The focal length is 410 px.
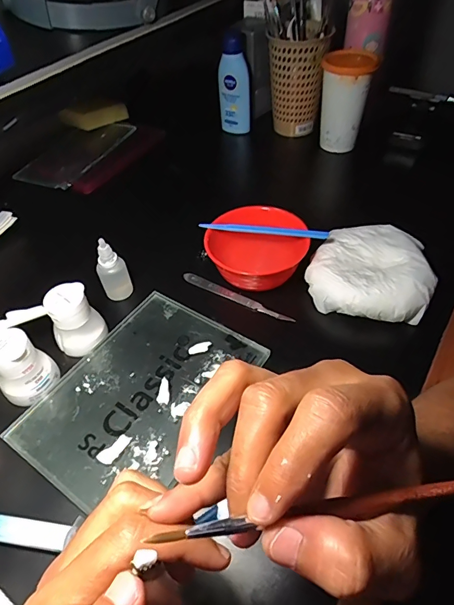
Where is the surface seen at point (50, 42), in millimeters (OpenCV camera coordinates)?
(-240, -353, 551)

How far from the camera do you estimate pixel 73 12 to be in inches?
20.61

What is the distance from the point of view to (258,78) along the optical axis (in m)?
0.678

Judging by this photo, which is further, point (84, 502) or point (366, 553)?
point (84, 502)

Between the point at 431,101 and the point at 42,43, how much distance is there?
56.4 cm

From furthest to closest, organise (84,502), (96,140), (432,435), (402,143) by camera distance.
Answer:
1. (96,140)
2. (402,143)
3. (84,502)
4. (432,435)

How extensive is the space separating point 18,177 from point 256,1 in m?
0.463

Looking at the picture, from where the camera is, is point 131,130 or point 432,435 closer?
point 432,435

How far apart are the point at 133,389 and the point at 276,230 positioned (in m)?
0.218

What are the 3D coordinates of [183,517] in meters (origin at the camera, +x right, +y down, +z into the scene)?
(-0.018, 0.091, 0.171)

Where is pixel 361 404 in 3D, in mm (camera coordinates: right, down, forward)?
(49, 37, 149)

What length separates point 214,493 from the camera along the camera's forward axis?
0.178 metres

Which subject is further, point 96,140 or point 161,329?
point 96,140

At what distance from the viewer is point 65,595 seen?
0.154 m

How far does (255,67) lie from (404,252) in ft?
1.443

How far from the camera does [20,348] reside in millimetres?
347

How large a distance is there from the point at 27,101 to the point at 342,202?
1.916ft

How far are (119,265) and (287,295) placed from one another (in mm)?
185

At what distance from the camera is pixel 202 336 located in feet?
1.333

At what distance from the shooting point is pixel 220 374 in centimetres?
17.4

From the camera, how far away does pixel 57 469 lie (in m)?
0.330

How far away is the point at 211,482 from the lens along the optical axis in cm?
18.0

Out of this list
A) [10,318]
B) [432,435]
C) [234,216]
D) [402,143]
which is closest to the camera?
[432,435]
